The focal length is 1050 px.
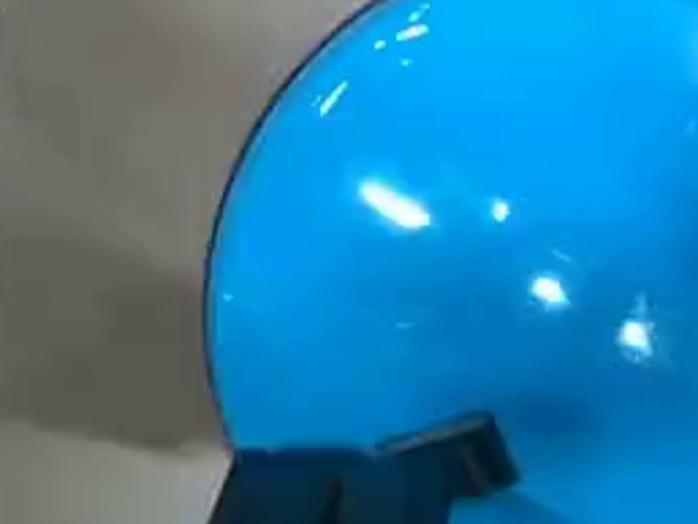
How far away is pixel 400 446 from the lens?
176 mm

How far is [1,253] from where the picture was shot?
0.616 ft

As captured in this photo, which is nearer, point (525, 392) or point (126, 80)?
point (126, 80)

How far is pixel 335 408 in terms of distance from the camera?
0.20 m

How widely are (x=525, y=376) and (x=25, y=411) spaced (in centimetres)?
9.3

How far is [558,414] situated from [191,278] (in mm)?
76

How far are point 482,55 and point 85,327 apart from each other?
0.09m

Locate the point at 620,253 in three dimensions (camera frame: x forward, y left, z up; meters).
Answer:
(0.202, -0.053, 0.002)

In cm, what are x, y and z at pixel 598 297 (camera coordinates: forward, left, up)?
(20.4, -4.9, -0.7)

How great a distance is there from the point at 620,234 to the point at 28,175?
0.11 m

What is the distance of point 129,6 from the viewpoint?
0.18 m

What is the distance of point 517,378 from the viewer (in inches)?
8.07

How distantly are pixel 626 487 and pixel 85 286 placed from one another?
11.3 centimetres

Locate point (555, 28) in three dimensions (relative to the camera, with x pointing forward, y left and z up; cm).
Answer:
(18.6, -3.7, 4.2)

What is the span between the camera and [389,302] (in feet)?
0.65

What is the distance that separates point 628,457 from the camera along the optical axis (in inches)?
8.33

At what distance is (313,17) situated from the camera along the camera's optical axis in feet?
0.61

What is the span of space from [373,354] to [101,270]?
0.05 m

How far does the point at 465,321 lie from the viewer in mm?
201
